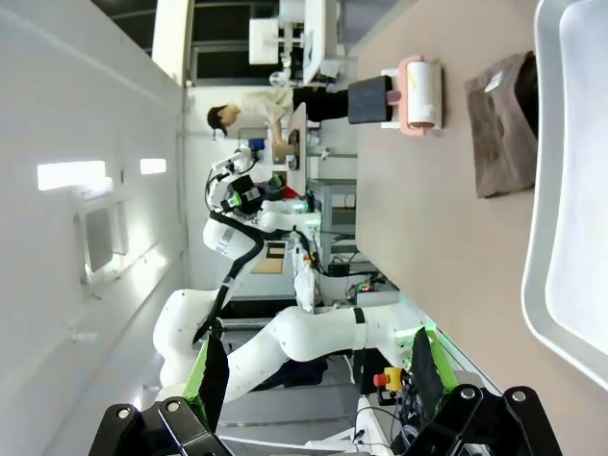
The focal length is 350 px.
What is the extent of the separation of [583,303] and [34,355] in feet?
7.96

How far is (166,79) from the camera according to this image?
4.27 m

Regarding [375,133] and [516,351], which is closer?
[516,351]

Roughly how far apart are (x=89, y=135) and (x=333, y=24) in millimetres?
2128

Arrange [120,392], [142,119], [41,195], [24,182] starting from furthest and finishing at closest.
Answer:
[142,119] → [120,392] → [41,195] → [24,182]

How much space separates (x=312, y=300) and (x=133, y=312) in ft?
6.68

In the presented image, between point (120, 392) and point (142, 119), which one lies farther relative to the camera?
point (142, 119)

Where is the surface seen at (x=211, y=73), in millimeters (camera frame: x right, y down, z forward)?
(-1476, -2465, 5138)

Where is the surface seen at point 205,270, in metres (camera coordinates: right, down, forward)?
(-1.654, 0.713, 5.744)

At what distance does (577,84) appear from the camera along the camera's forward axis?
244 millimetres

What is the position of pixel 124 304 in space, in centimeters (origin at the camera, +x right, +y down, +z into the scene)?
(-173.6, 73.1, 305.9)

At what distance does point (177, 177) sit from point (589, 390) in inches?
207.81

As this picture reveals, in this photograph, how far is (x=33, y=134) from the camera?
1.71 metres

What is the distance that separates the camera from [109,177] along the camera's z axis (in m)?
2.86

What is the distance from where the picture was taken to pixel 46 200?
1.90 meters

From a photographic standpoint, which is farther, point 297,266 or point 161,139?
point 161,139

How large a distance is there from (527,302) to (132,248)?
3658 millimetres

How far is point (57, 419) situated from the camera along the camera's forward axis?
5.417 ft

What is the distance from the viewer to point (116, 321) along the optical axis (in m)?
2.85

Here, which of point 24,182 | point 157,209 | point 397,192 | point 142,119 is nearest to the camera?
point 397,192

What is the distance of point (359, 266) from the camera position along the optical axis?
2.40 meters

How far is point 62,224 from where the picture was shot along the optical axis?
82.18 inches

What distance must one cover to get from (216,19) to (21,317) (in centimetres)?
507.9
